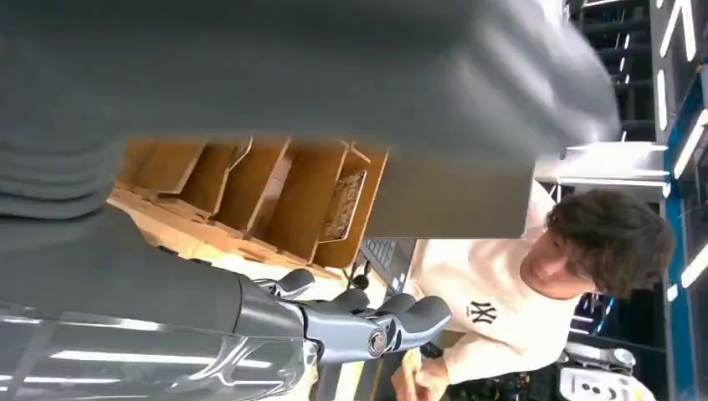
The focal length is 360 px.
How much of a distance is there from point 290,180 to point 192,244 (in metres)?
0.106

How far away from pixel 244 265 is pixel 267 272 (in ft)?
0.123

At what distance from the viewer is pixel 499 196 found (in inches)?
16.17

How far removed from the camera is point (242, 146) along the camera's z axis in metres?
0.249

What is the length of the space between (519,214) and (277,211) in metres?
0.250

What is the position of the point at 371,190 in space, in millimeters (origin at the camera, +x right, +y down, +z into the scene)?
(15, -9, 311)

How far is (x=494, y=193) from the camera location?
0.417 meters

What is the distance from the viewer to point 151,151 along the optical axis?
0.262 metres

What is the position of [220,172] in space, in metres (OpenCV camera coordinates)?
(-0.090, -0.019, 0.244)

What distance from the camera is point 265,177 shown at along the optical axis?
25.6cm

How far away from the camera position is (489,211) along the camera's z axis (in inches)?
16.02

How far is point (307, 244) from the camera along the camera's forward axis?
279 mm

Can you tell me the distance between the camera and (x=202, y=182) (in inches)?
9.81

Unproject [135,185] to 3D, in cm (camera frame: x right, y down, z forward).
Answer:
(-15.1, -1.0, 24.9)

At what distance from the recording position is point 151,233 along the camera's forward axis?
29.4 cm
